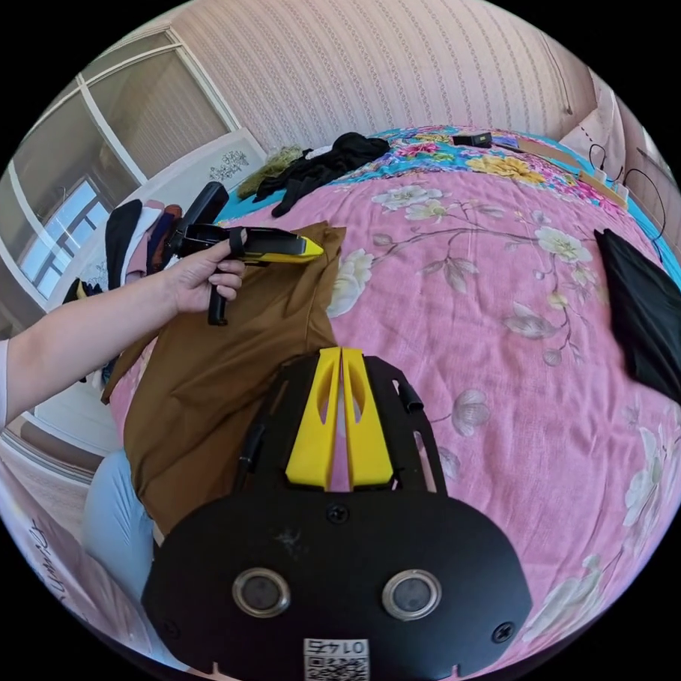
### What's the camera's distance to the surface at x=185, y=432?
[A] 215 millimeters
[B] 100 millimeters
[A] 215 millimeters

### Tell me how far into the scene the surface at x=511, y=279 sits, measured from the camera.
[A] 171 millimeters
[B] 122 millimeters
[A] 171 millimeters

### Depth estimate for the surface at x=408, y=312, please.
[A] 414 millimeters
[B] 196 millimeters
[B] 196 millimeters

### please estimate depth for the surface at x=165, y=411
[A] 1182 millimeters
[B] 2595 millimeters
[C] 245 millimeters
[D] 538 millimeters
[C] 245 millimeters

